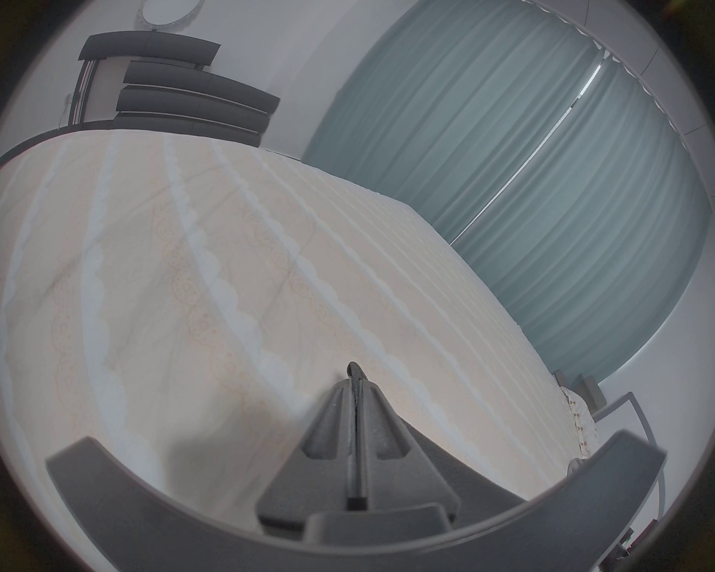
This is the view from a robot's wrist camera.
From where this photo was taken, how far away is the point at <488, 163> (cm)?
96.0 centimetres.

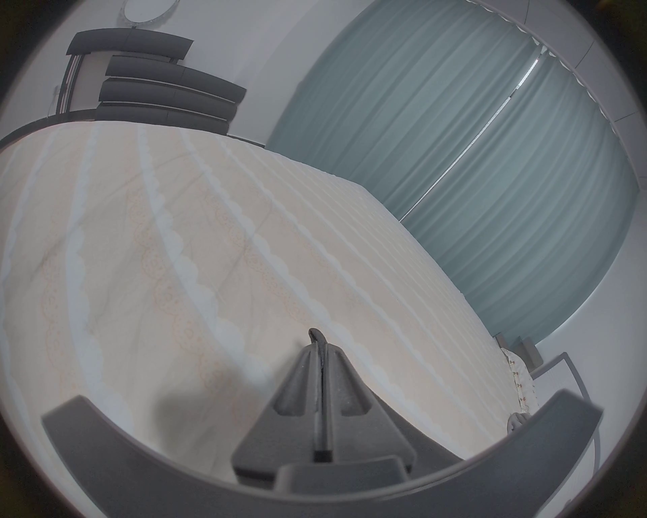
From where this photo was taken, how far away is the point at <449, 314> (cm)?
41.5 centimetres.

